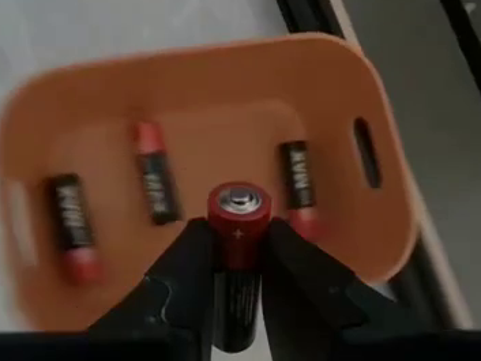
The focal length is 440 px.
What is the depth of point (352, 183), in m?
0.196
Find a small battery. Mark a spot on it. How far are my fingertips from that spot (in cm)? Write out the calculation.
Where the fingertips would meet: pixel (234, 237), depth ≈ 10.9 cm
Small battery: pixel (239, 202), depth ≈ 9.8 cm
Ahead = object depth - fingertip depth = 9.8 - 10.9 = -1.1 cm
Right of the fingertips ≈ 0.0 cm
Down from the fingertips ≈ -1.0 cm
Total distance = sqrt(ahead^2 + right^2 + down^2) = sqrt((-1.1)^2 + 0.0^2 + (-1.0)^2) = 1.5 cm
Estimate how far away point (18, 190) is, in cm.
16.6
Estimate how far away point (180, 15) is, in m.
0.233
